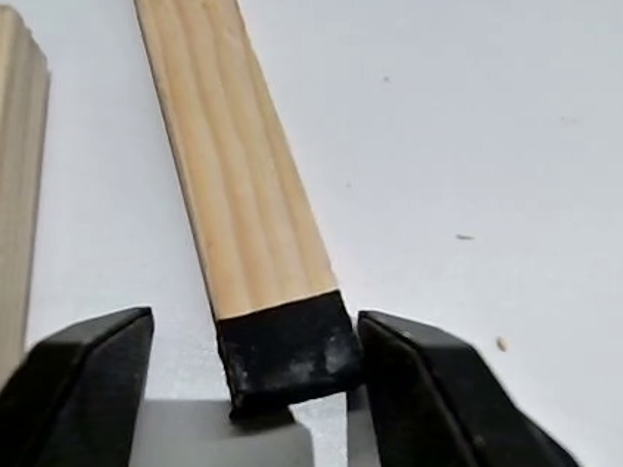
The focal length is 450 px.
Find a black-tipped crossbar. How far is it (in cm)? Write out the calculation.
Position in the image: (233, 153)
Opposite edges: (177, 171), (287, 145)
Size in pixels = √((287 - 177)² + (171 - 145)²) = 113 px
True size ≈ 2.8 cm
Distance from the camera = focal length × true size / size in pixels = 450 × 2.8 / 113 = 11.2 cm
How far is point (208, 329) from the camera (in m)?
0.11
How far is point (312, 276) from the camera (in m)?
0.10
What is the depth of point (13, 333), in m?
0.11
